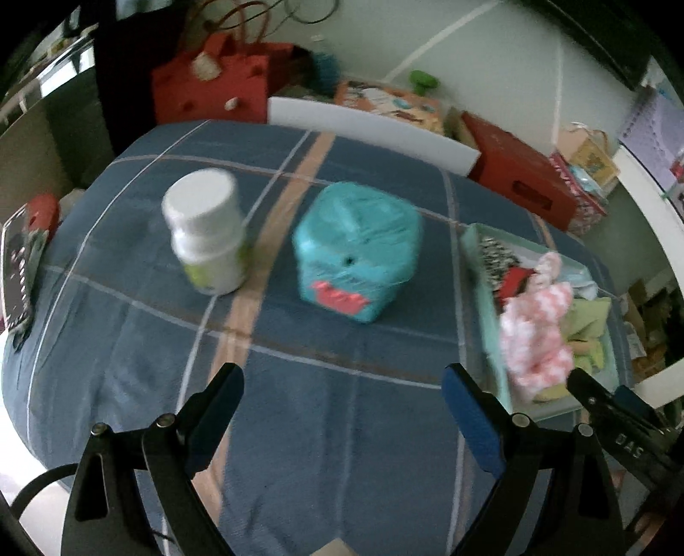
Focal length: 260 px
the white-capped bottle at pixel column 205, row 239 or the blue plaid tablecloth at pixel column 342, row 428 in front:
the white-capped bottle
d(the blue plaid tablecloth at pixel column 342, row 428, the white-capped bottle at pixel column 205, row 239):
16.4 centimeters
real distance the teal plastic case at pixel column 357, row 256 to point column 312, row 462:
14.7 centimeters
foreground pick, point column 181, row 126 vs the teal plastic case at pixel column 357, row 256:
the teal plastic case at pixel column 357, row 256
